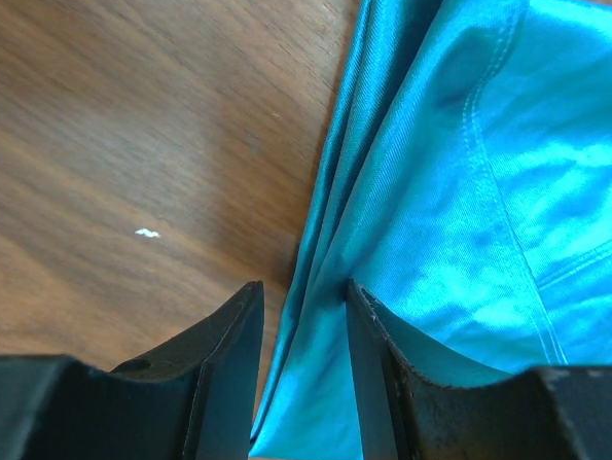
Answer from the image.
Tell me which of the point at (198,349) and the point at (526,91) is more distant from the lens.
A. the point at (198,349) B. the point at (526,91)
B
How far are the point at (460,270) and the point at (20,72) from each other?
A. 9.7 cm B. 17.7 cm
B
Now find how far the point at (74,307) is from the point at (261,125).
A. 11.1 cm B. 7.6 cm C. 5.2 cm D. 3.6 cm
A
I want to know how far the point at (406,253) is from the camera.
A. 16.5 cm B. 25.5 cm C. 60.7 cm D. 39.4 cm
A
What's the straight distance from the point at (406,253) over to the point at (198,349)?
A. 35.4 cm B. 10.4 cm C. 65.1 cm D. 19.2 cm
B
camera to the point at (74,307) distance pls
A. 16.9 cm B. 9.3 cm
A
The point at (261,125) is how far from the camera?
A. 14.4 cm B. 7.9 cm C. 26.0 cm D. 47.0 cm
A
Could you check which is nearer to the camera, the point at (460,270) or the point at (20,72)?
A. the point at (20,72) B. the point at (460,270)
A
